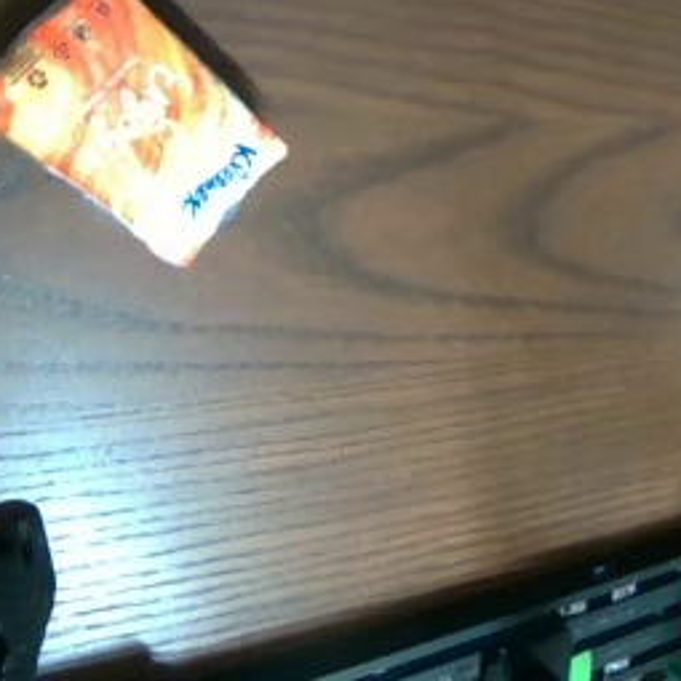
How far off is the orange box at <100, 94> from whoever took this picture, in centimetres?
about 23.3 cm
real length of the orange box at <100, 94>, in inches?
about 2.8 in
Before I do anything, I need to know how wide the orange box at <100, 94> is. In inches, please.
about 1.9 in
